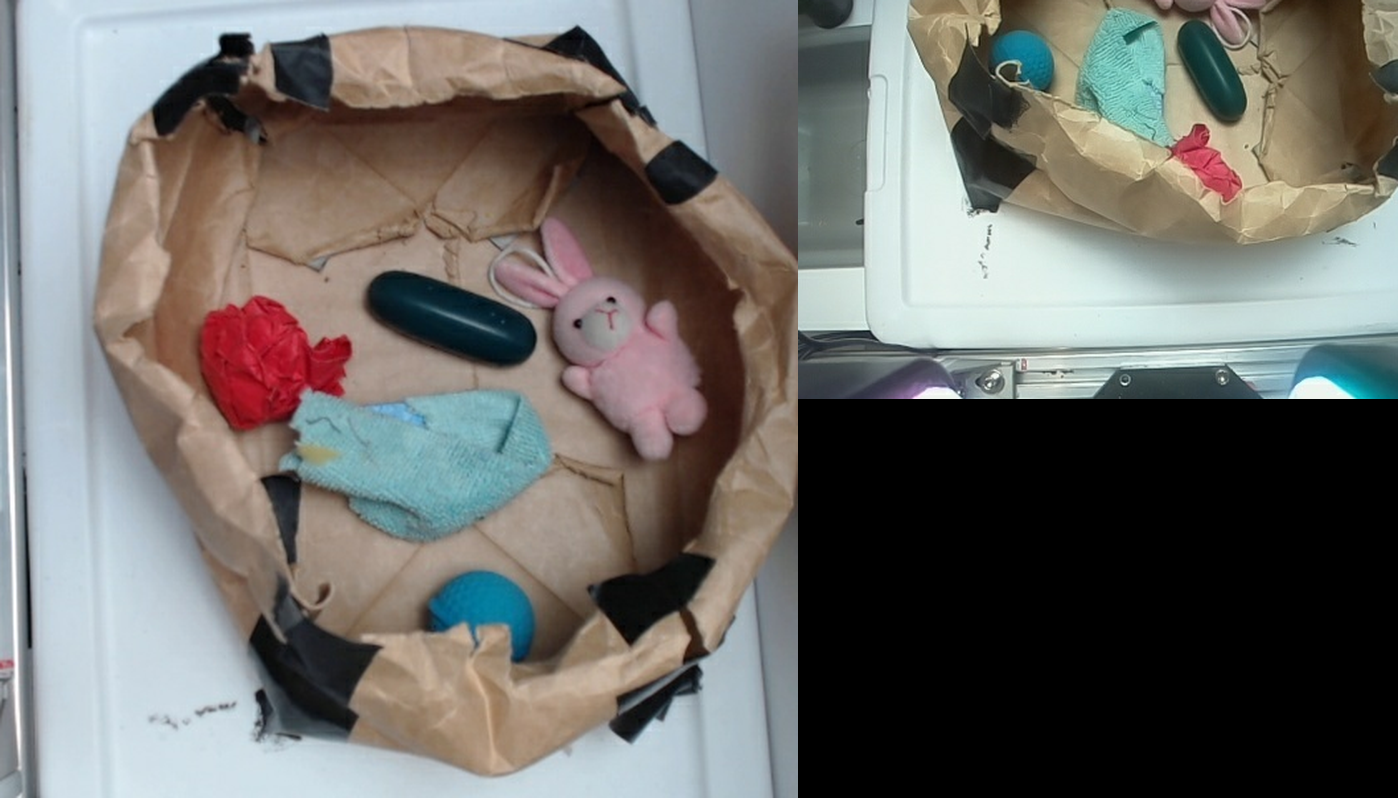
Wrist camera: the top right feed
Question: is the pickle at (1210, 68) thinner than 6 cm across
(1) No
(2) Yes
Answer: (2) Yes

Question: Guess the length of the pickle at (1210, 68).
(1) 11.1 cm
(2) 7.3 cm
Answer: (2) 7.3 cm

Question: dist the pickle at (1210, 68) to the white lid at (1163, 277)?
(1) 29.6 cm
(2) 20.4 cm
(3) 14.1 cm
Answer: (3) 14.1 cm

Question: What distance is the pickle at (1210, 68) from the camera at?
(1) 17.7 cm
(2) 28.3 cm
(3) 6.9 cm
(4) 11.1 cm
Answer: (2) 28.3 cm

